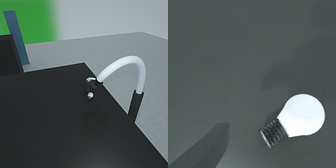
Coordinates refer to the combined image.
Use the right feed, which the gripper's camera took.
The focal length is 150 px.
the point at x=251, y=142 distance from viewpoint	19.6 centimeters
distance from camera to the bulb at x=295, y=120	16.2 centimeters
measured depth of the point at x=301, y=49	24.0 centimeters
the point at x=273, y=61/the point at x=178, y=166 farther from lens	the point at x=273, y=61
